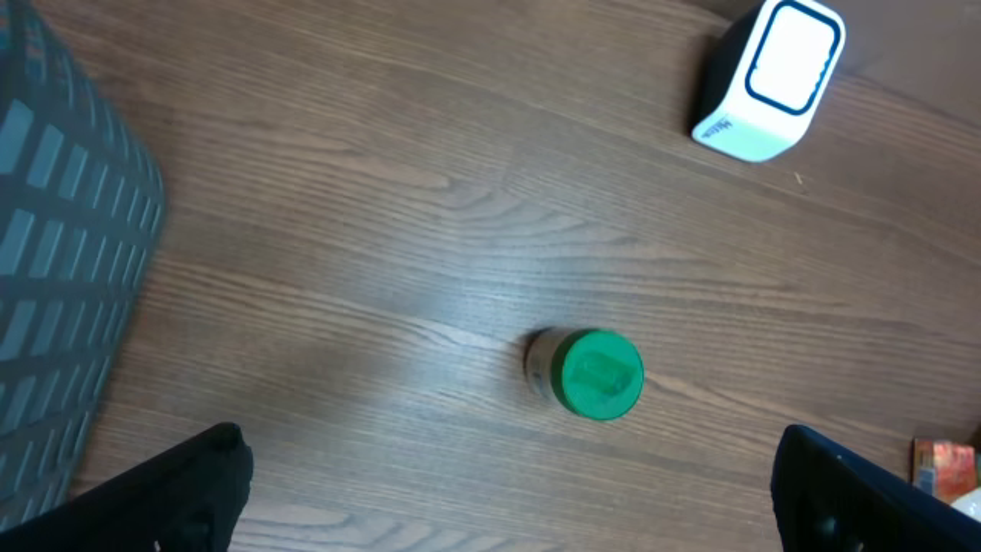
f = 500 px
Q: How far must you still advance to be level with the grey basket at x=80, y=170? A rough figure will do. Write numbers in words.
A: Fifteen centimetres.
Q: How should I move — left/right, up/down — so the gripper aims at the grey basket? A rough figure will do. Write numbers in words.
A: Nineteen centimetres to the left, two centimetres up.
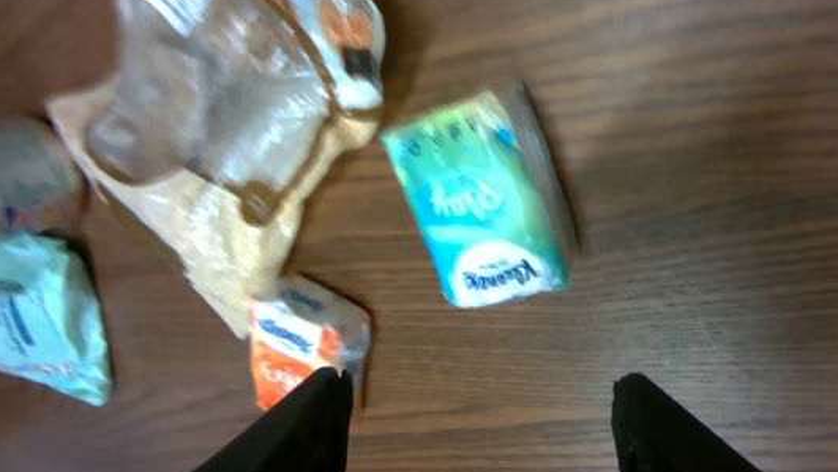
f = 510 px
Q: How far must you still advance to be level with the orange packet? A rough figure will do. Write numbers in words.
A: Twelve centimetres.
